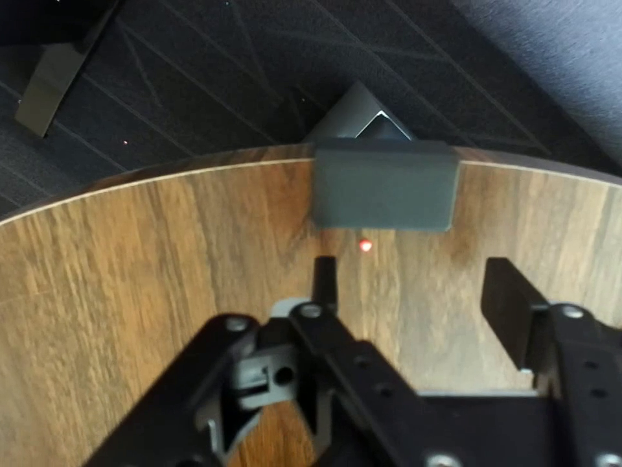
**Question:** What's the biggest dimension of the dark edge bracket near [385, 179]?
**Answer:** roughly 50 mm

**Question:** How much jaw opening does the dark edge bracket near [385, 179] require?
**Answer:** roughly 32 mm

**Question:** distance camera the dark edge bracket near [385, 179]
**Answer:** roughly 165 mm

